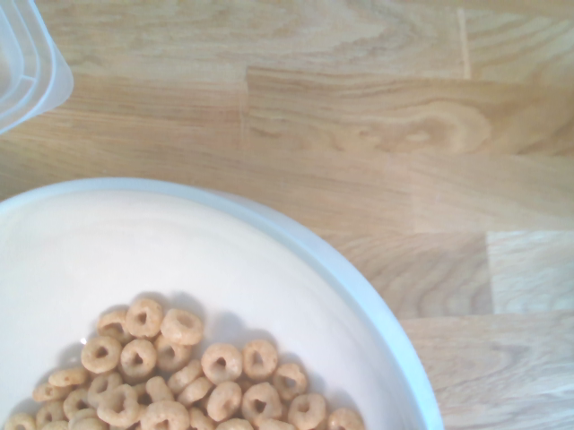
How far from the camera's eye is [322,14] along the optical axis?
1.106 ft

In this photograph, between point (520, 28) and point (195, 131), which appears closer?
point (195, 131)

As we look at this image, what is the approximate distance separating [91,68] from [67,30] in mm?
24

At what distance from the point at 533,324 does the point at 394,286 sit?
96mm

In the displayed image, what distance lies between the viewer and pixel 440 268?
12.94 inches

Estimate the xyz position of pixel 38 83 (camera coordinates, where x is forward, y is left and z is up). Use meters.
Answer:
(0.279, 0.127, 0.064)

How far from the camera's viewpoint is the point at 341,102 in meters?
0.330

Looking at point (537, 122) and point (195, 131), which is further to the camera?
point (537, 122)

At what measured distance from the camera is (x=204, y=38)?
1.031 ft

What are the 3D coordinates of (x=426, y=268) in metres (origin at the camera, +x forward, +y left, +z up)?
(0.326, -0.082, -0.035)

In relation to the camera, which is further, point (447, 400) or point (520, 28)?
point (520, 28)

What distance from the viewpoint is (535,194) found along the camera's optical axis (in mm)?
356

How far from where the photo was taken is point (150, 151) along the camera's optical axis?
0.966 ft

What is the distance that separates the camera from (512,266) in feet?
1.123

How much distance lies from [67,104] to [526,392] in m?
0.310

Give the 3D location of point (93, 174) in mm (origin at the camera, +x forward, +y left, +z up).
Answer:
(284, 101, 19)

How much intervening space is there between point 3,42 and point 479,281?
0.973 ft

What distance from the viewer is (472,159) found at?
348 millimetres

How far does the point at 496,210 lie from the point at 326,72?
0.138m

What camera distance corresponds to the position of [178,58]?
1.011 ft

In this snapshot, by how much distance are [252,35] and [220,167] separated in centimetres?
8.4
